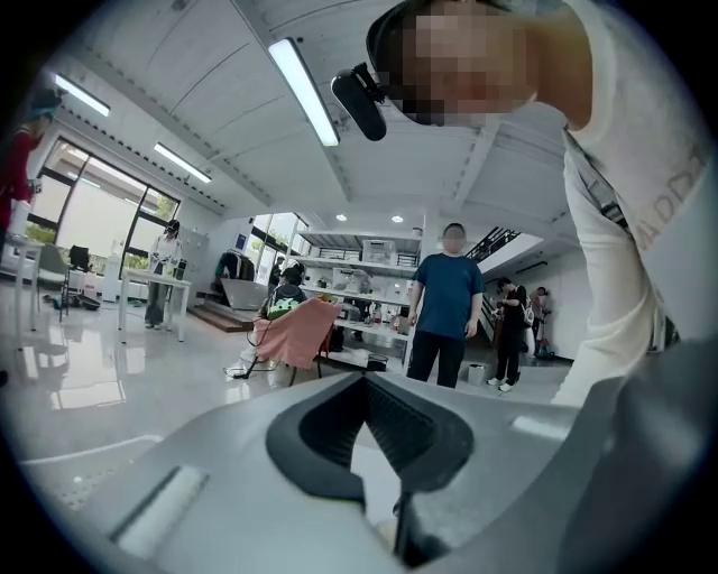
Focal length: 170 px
Prompt: I'd like the distance from the camera to the surface at <373, 268>.
Response: about 2.2 m

Prompt: Estimate how far the surface at <346, 322> lies from the surface at <373, 268> in the physical scene.
Response: about 0.8 m

Prompt: How far into the scene is the surface at <497, 185>, counting from the camera?
Response: about 1.9 m

Prompt: I need the actual distance from the surface at <403, 167> to the surface at <364, 167>, not the on-screen one.
Response: about 0.6 m

Prompt: Compute the norm of the vector from the surface at <497, 185> to the surface at <344, 264>.
Response: about 2.6 m

Prompt: depth check: the surface at <265, 371> beyond the surface at <403, 167>? (yes/no)
Response: no

Prompt: Depth to the surface at <344, 264>, please.
Response: about 2.2 m

Prompt: Please report the distance between the lens and the surface at <364, 167>.
Response: about 2.2 m

